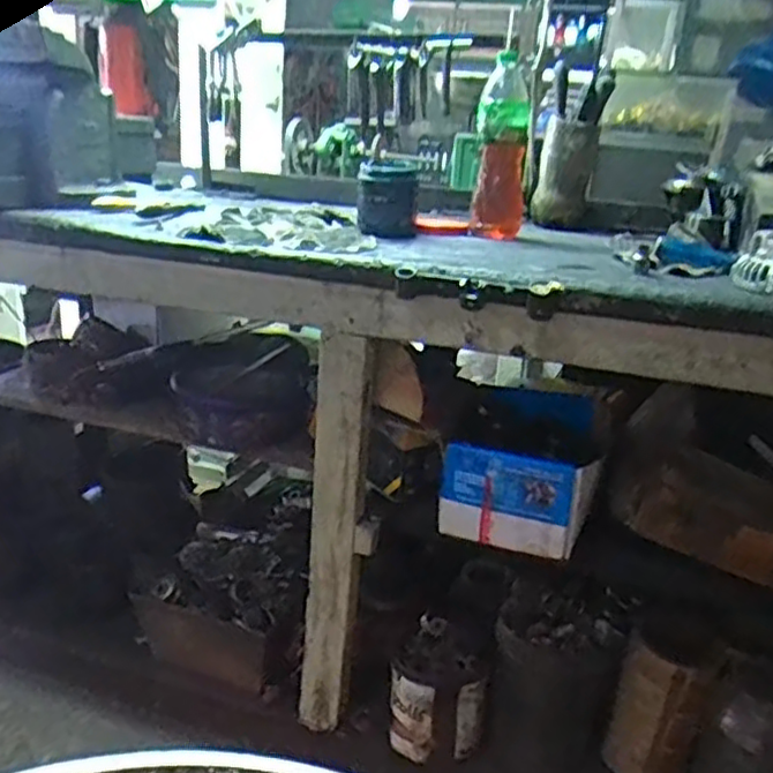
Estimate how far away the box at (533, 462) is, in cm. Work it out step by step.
Edges: (538, 389), (501, 549)
Physical size ≈ 25.1 cm
Apparent size = sqrt((538 - 501)^2 + (549 - 389)^2) = 164 px
Focal length ≈ 750 px
Depth = focal length * physical size / apparent size = 750 * 25.1 / 164 = 114.8 cm
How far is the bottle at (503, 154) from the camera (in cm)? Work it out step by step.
Edges: (510, 47), (495, 238)
Physical size ≈ 29.6 cm
Apparent size = sqrt((510 - 495)^2 + (238 - 47)^2) = 192 px
Depth = focal length * physical size / apparent size = 750 * 29.6 / 192 = 115.6 cm
